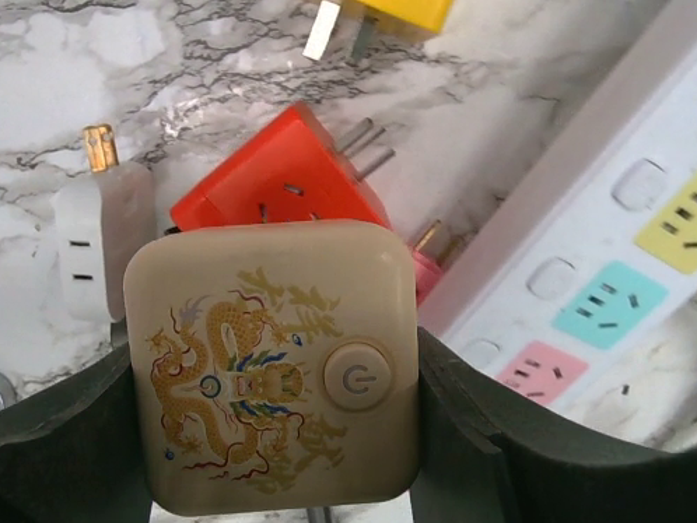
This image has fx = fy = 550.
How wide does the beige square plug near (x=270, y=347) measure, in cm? It measures about 5.5 cm.
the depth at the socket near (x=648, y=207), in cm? 18.2 cm.
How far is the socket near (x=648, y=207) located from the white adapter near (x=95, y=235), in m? Roughly 0.190 m in a straight line.
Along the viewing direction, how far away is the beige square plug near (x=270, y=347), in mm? Roughly 103 mm.
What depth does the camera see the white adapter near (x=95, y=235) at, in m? It's 0.192 m away.
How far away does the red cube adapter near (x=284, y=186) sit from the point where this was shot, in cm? Maybe 18.9 cm.
